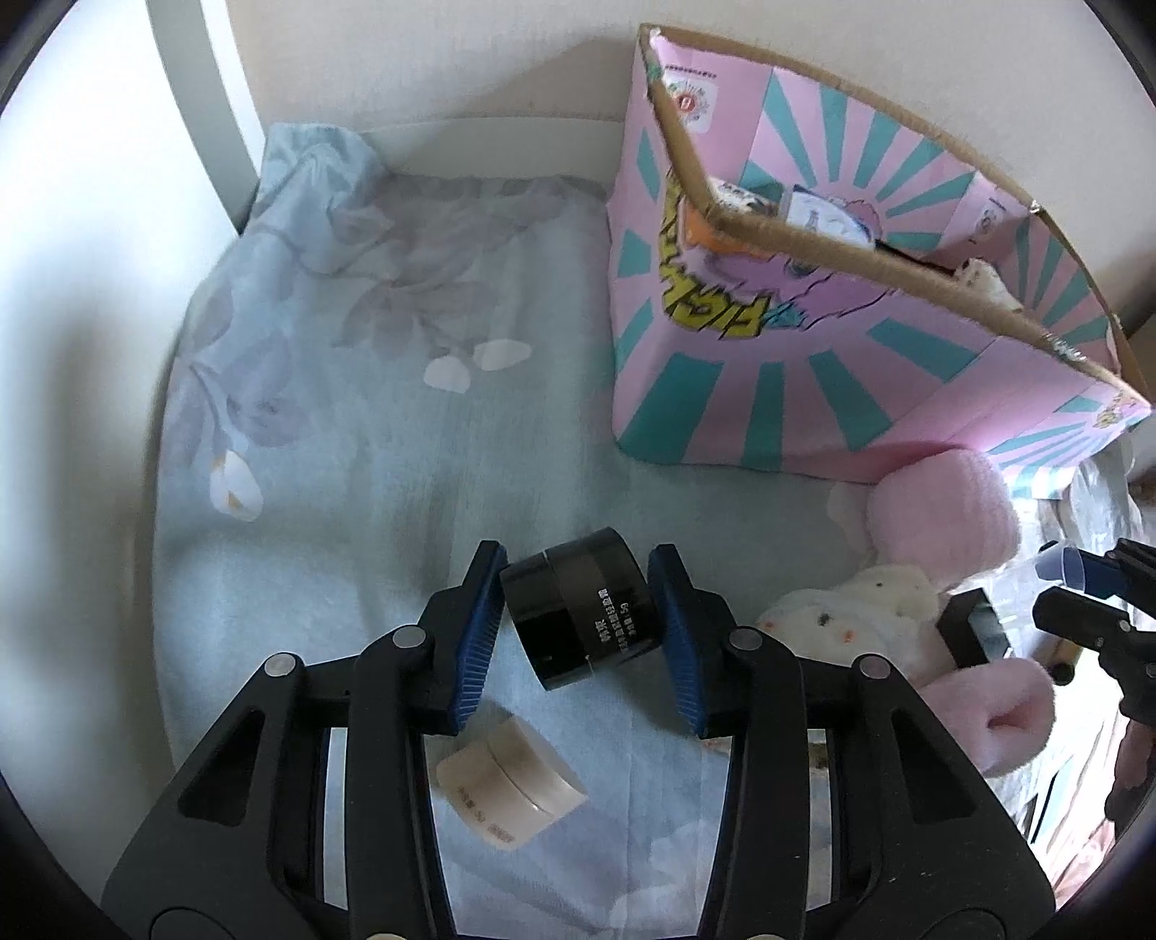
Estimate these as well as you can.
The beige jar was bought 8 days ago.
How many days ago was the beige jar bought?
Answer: 8 days ago
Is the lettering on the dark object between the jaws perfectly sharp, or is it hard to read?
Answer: Small and hard to read
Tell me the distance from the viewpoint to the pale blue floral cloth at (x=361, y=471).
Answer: 157 mm
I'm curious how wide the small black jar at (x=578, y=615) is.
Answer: 33 mm
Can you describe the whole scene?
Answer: A black gripper holds a small black jar above a pale blue-grey cloth with a leaf and petal pattern. A small beige jar lies on the cloth below, and an open pink and teal box stands at the upper right. A soft white and pink plush item and part of another black gripper are visible on the right.
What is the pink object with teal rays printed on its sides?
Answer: An open cardboard box
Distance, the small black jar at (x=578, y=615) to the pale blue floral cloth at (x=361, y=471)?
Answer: 106 mm
